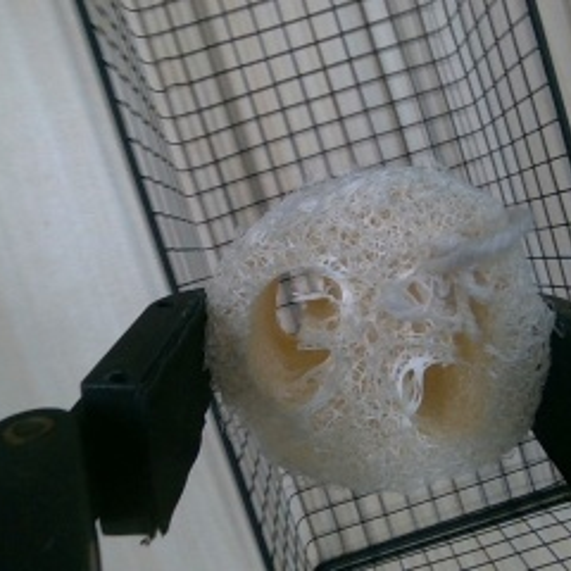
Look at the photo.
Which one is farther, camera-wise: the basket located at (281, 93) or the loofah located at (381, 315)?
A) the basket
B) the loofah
A) the basket
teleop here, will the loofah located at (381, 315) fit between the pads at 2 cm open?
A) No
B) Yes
A) No
